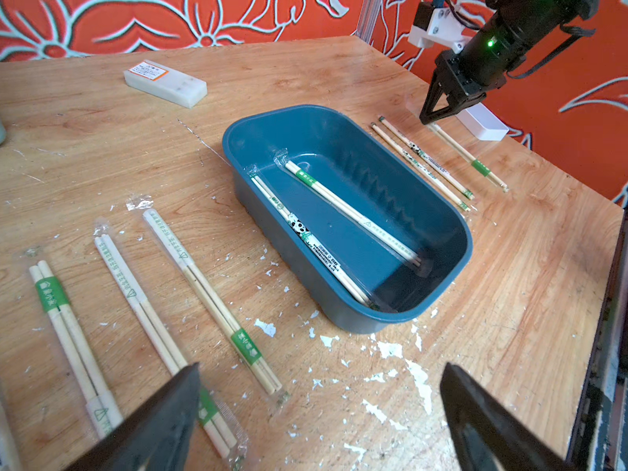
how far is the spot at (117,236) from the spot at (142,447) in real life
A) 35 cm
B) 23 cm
B
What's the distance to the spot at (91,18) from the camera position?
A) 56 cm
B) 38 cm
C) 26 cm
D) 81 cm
B
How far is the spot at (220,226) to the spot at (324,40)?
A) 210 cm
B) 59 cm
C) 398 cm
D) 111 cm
B
